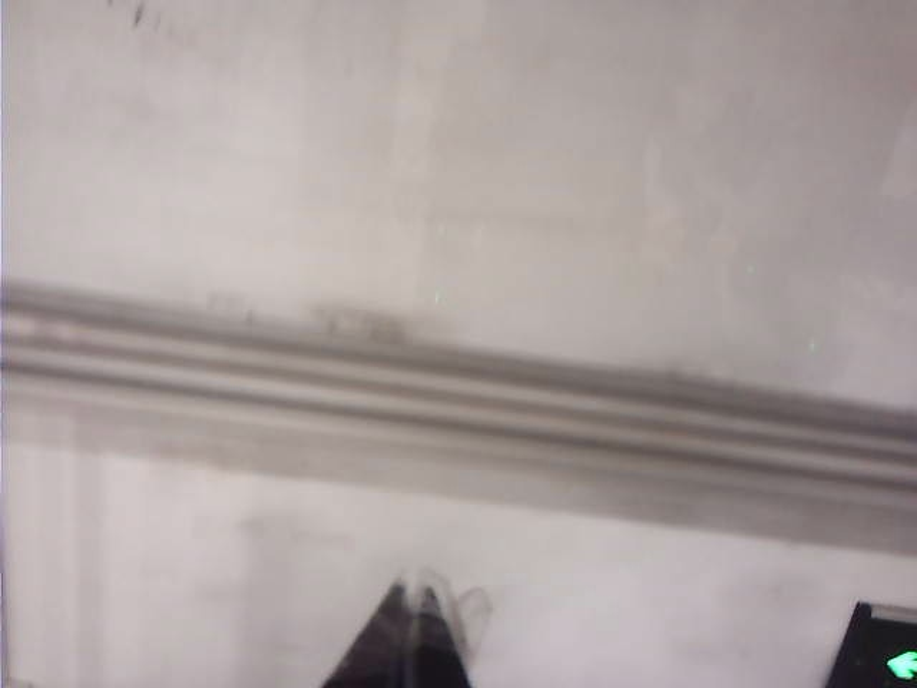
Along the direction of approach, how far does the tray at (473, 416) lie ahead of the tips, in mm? approx. 288 millimetres
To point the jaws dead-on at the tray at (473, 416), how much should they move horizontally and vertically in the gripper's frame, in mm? 8 millimetres to the right; 170 millimetres down
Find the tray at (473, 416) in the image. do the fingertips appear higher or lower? lower
